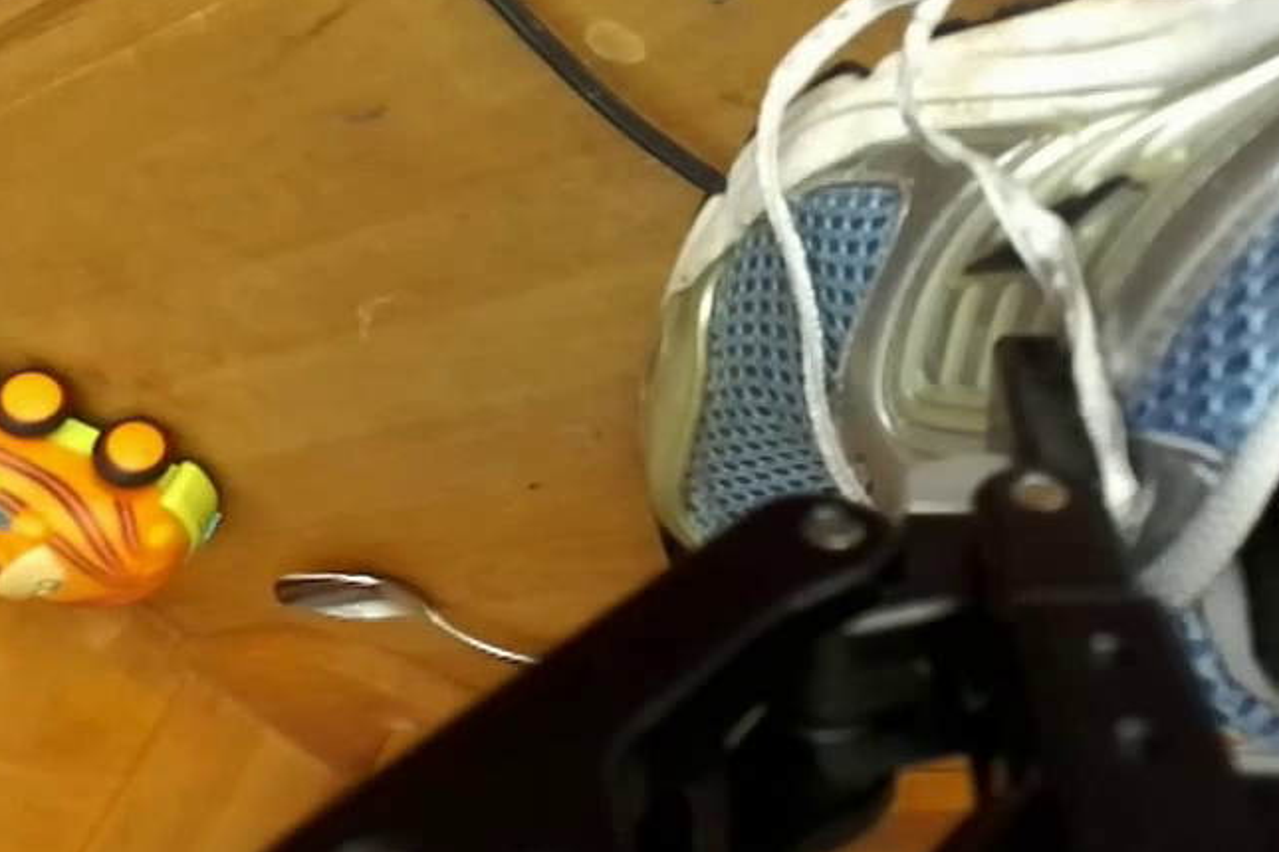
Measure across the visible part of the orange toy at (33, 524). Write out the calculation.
Real size ~ 7.6 cm
Edge pixels: (0, 595), (85, 418)
Size in pixels = sqrt((85 - 0)**2 + (595 - 418)**2) = 196 px
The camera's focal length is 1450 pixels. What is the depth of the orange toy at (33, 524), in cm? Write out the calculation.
Distance = focal length * real size / size in pixels = 1450 * 7.6 / 196 = 56.2 cm
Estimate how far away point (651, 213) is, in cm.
44.2
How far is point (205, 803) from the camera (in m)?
0.739
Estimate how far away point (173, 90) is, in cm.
45.0
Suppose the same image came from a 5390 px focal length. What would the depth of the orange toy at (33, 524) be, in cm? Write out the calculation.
Distance = focal length * real size / size in pixels = 5390 * 7.6 / 196 = 209.0 cm
